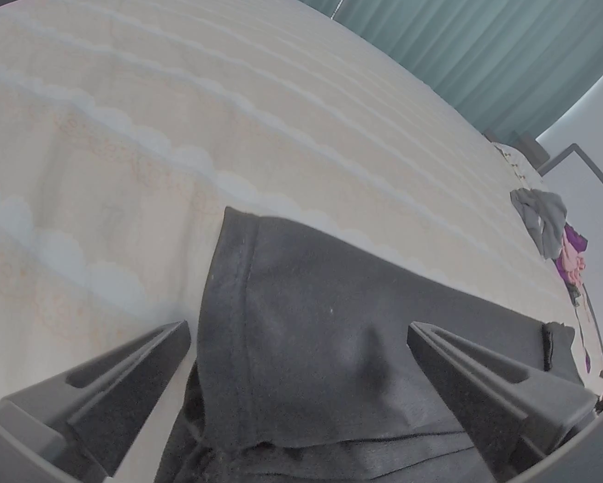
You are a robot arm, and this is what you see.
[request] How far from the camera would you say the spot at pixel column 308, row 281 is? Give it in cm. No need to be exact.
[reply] 11
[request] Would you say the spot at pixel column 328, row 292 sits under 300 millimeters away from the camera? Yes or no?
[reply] Yes.
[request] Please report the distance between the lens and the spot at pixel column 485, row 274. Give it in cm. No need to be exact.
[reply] 23
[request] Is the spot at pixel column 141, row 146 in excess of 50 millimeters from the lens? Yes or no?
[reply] Yes.
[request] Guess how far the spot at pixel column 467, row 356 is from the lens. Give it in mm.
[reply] 67
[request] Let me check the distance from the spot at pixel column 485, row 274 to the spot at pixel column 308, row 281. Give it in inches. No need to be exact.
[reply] 9
